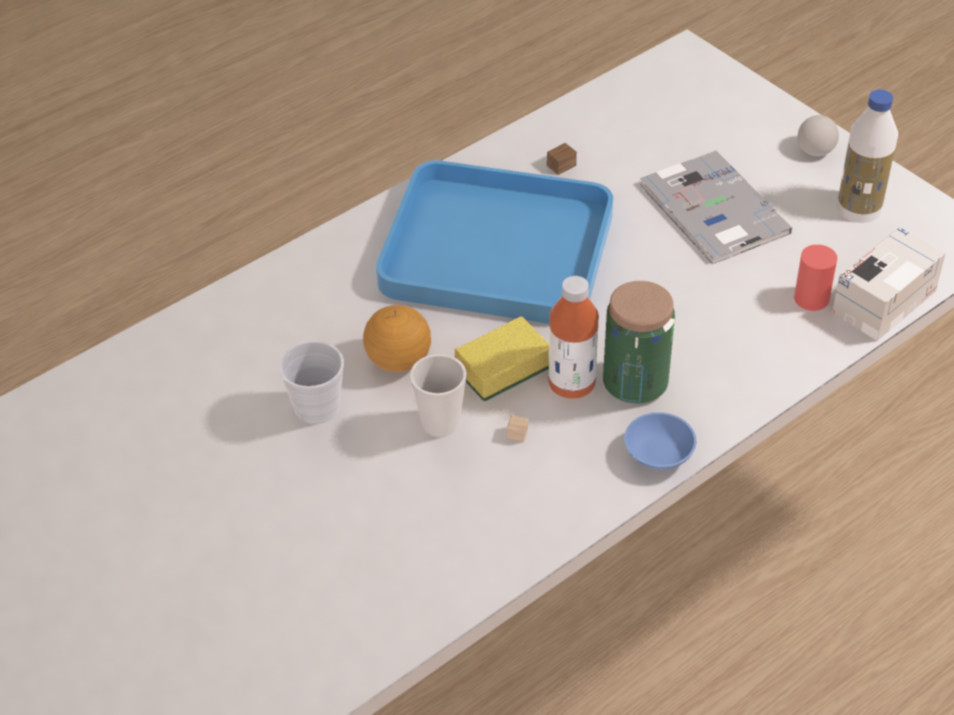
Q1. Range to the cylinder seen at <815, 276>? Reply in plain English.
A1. Roughly 2.1 m.

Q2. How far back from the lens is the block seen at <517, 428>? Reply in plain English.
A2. Depth: 2.0 m.

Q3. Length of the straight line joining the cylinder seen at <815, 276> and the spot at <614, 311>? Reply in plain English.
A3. I get 0.3 m.

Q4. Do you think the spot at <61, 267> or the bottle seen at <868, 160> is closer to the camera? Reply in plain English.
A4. Going with the bottle seen at <868, 160>.

